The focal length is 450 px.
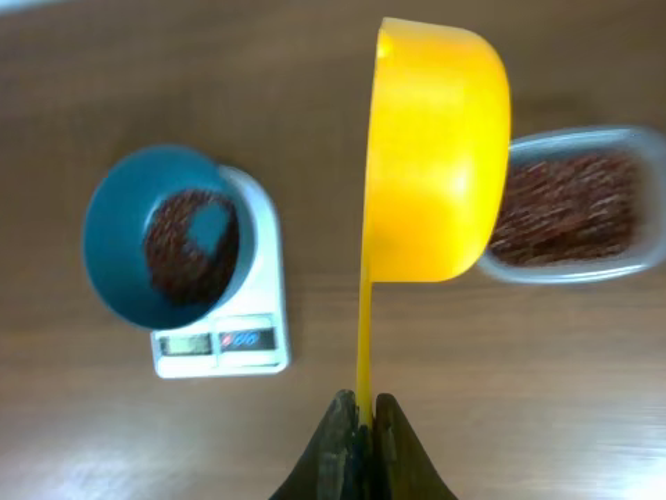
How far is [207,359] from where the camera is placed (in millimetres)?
498

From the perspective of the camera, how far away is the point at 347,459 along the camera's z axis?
68 millimetres

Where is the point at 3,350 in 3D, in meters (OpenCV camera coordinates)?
(-0.415, 0.127, 0.603)

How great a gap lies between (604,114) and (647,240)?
13.8cm

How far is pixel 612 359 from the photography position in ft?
1.293

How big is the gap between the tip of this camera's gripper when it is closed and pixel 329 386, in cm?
39.4

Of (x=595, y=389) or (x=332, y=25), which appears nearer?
(x=595, y=389)

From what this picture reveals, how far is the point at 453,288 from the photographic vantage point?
1.446 ft

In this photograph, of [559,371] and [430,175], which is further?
[559,371]

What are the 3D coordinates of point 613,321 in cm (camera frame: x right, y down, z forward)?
(26.1, 6.6, 39.6)

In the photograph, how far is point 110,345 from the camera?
1.824 feet

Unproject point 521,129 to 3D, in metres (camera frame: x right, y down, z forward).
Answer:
(0.187, -0.119, 0.430)

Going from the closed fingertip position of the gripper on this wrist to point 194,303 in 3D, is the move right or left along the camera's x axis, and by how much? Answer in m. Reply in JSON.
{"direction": "left", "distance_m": 0.145}

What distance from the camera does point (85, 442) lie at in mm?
559

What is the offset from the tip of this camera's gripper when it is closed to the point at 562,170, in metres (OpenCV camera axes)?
(0.193, -0.104, 0.281)

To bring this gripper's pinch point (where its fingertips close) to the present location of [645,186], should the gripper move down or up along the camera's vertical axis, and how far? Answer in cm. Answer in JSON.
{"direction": "up", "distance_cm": 8.8}

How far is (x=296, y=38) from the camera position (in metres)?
0.509

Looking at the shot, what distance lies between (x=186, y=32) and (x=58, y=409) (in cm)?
48.0

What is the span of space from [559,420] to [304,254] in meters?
0.300

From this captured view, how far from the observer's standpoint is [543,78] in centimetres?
42.6

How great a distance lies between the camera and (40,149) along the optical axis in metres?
0.605

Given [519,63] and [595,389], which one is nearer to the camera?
[595,389]

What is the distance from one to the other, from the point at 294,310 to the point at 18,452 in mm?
404

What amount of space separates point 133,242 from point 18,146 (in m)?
0.269

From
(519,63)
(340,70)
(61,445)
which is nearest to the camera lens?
(519,63)

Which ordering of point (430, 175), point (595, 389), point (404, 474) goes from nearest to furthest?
point (404, 474)
point (430, 175)
point (595, 389)

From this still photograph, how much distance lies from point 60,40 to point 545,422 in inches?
28.68
